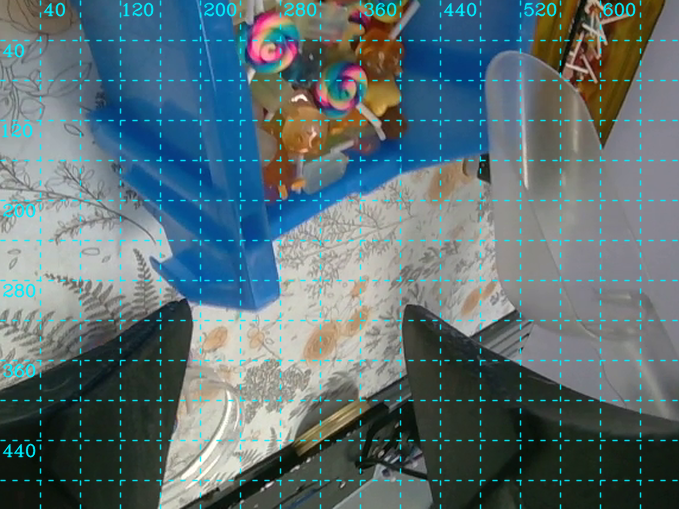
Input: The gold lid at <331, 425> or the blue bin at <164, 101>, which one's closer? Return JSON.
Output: {"result": "blue bin"}
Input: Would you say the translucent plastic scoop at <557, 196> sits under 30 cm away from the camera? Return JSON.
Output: {"result": true}
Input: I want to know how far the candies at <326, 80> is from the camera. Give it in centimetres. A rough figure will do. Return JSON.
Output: {"result_cm": 23}
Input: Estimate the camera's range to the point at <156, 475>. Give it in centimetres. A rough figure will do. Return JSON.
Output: {"result_cm": 11}
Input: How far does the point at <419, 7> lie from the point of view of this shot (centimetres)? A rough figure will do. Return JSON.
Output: {"result_cm": 23}
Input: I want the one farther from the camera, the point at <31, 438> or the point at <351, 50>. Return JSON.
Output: {"result": "point at <351, 50>"}
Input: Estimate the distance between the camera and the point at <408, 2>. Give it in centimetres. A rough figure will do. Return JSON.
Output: {"result_cm": 22}
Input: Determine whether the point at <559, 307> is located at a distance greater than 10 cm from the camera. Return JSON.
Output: {"result": true}
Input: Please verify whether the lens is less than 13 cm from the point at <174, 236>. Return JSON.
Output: {"result": false}
